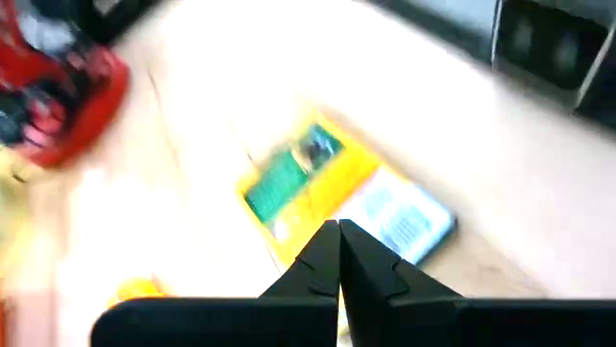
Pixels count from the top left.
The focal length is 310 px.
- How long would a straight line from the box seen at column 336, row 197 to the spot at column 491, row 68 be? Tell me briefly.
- Just about 0.109 m.
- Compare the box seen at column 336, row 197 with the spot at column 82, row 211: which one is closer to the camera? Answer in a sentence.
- It looks like the box seen at column 336, row 197 is nearer.
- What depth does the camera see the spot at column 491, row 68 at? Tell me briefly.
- Estimated at 0.167 m.
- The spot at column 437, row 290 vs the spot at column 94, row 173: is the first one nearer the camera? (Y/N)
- Y
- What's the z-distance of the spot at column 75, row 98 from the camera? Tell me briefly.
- Around 0.299 m.
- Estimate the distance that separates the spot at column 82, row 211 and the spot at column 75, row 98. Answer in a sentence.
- My estimate is 0.112 m.
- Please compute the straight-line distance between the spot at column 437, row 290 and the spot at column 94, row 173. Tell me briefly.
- 0.330 m or so.
